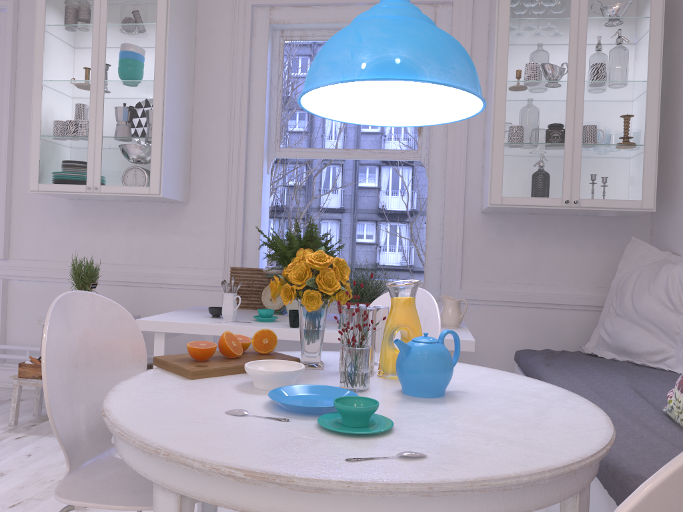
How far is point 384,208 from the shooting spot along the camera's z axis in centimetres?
689

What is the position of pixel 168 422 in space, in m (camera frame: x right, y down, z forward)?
(-0.33, 0.31, 1.11)

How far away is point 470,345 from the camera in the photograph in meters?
2.48

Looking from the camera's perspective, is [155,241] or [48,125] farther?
[155,241]

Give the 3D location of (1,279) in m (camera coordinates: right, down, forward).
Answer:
(-2.21, 0.15, 3.85)

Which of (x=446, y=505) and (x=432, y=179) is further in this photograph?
(x=432, y=179)

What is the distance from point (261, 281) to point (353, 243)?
366 cm

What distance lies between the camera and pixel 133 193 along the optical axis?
3350mm

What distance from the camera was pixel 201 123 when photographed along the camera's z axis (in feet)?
12.2

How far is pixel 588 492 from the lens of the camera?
1.12 m

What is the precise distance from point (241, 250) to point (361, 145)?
100cm

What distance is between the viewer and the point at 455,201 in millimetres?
3482

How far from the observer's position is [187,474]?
97 centimetres

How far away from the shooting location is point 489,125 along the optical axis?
319 cm

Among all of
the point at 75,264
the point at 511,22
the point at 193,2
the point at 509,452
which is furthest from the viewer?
the point at 193,2

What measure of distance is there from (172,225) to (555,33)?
2465 millimetres

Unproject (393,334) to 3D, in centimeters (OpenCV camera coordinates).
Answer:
(14, 21, 159)

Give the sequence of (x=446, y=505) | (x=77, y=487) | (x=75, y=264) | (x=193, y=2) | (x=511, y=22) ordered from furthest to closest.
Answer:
(x=193, y=2) > (x=75, y=264) > (x=511, y=22) > (x=77, y=487) > (x=446, y=505)

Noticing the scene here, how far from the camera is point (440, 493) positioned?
87cm

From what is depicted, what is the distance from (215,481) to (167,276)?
293 cm

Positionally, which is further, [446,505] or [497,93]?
[497,93]

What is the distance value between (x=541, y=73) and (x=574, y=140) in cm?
39

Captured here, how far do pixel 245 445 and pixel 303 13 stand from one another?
321 cm
